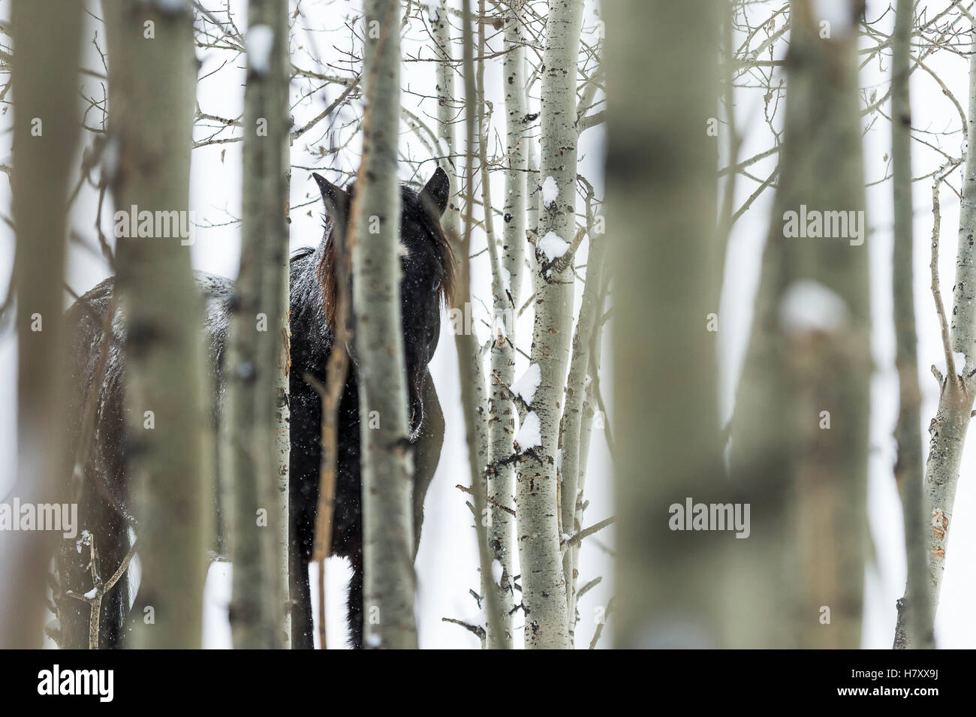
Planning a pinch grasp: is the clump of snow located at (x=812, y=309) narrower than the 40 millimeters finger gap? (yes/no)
No.
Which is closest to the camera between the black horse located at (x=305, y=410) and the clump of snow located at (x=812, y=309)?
The clump of snow.
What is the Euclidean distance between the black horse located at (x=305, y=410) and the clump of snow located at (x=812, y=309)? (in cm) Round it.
Around 188 centimeters.
